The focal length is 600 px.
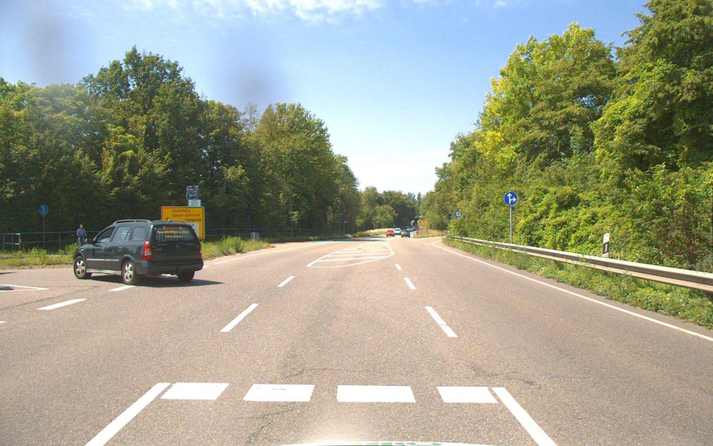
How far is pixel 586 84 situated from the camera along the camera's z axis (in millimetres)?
30340

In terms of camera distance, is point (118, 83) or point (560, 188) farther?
point (118, 83)

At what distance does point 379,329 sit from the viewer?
28.0ft

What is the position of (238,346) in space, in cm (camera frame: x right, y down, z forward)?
(-150, 146, 726)

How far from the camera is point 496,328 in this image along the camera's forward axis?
8.71 m

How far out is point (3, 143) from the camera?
1452 inches

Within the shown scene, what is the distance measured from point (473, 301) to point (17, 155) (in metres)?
32.4

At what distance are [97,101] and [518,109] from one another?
33.6 meters

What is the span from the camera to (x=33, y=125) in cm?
3685

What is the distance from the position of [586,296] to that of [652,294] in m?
1.58

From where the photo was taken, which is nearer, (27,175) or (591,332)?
(591,332)

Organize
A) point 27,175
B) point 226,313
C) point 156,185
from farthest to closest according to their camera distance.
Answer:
point 156,185
point 27,175
point 226,313

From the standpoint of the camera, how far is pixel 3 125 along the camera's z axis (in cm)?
3607

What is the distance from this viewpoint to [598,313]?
10.3 m

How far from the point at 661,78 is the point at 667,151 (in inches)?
88.7

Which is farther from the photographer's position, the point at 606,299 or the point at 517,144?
the point at 517,144

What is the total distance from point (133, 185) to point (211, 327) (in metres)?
36.0

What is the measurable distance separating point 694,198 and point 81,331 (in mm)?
14136

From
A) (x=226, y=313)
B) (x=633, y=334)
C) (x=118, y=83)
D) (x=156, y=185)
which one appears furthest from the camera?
(x=118, y=83)

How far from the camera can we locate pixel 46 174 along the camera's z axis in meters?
36.4

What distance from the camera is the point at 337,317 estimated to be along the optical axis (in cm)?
962

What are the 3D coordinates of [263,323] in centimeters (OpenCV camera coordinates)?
(-148, 148, 896)

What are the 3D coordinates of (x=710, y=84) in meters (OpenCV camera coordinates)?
(9.61, -3.55, 16.55)
